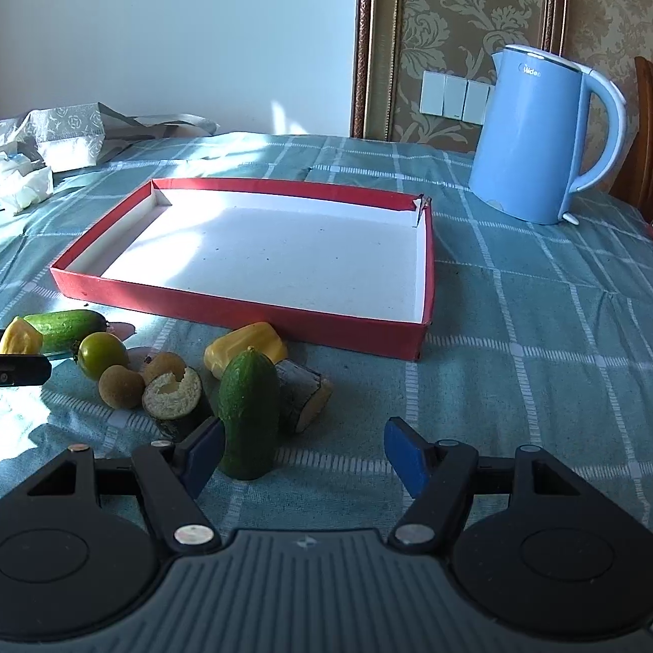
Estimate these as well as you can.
To slide the green fruit at (x=248, y=389) until it touches the whole cucumber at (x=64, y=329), which way, left or right, must the green fruit at (x=248, y=389) be pushed as seen in the image?
Answer:
left
To push the whole cucumber aside, should the gripper travel along the left or right part of the frame?
Answer:
left
Is a rightward move in the image the correct choice for getting from the green fruit at (x=248, y=389) to the blue kettle?
Answer:
yes
Does the right half of the photo contain less or more of the blue kettle than the left half?
Answer:
more
With y measured downward from the top of the image, whose center has the higher y number, the blue kettle or the green fruit at (x=248, y=389)?
Answer:
the green fruit
